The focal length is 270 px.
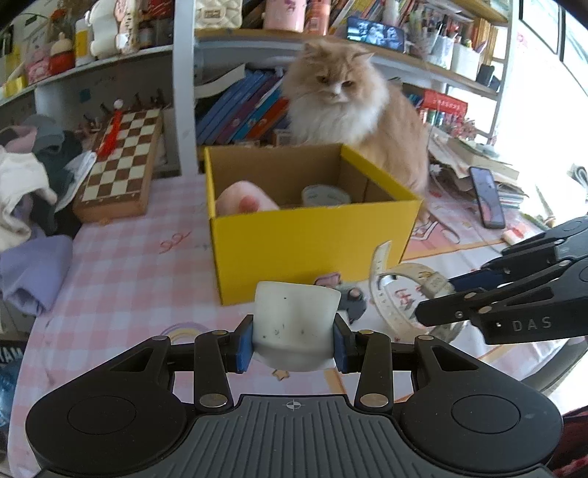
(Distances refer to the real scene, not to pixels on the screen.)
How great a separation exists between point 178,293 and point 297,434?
11.49 inches

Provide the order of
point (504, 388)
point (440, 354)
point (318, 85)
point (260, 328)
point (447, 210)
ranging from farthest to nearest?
point (447, 210) → point (318, 85) → point (260, 328) → point (440, 354) → point (504, 388)

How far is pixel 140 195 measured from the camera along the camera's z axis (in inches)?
15.73

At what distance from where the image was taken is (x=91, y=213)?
382 mm

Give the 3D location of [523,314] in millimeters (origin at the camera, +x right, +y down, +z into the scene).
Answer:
(102, 27, 89)

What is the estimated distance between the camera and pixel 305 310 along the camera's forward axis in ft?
0.440

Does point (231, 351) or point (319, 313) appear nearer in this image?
point (231, 351)

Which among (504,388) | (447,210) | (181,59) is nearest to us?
(504,388)

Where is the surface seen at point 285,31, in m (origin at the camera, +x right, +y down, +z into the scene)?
(-0.020, -0.458, 0.429)

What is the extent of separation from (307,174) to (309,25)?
1.179 feet

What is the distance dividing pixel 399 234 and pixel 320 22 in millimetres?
492

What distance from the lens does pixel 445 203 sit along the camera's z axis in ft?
1.884

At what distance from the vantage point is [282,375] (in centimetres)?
24.0

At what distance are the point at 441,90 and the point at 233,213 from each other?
1.027 metres

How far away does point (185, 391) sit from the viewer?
0.214 meters

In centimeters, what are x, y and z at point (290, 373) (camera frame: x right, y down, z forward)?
(-0.4, 11.3, 24.2)

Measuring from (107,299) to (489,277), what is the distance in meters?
0.394

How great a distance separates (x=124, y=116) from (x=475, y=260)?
774mm

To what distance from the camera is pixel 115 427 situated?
4.2 centimetres

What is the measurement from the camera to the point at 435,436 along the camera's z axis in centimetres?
4.3

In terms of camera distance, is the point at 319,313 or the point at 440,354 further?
the point at 319,313

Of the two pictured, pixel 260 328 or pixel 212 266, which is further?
pixel 212 266

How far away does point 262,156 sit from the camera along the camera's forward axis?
1.340 ft
